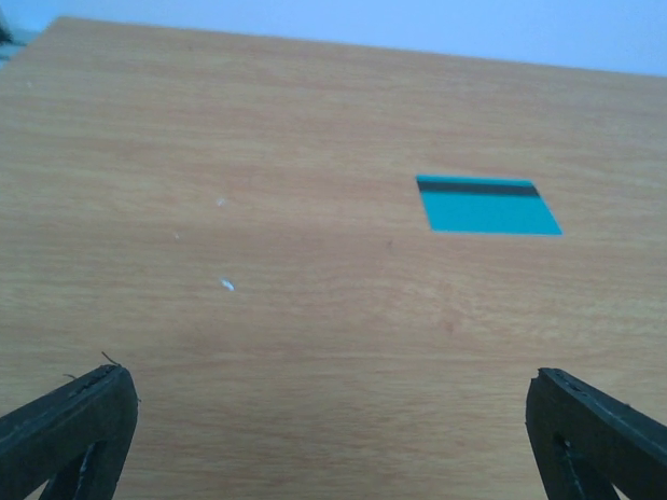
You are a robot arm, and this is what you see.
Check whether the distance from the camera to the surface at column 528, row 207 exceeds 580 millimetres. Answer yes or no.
No

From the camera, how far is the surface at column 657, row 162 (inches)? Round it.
13 inches.

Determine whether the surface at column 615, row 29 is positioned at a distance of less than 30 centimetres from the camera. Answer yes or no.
No

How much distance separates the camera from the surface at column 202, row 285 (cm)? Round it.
About 21 centimetres from the camera.

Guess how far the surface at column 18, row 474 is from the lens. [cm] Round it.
6 centimetres or so.

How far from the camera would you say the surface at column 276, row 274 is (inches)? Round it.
9 inches, roughly.

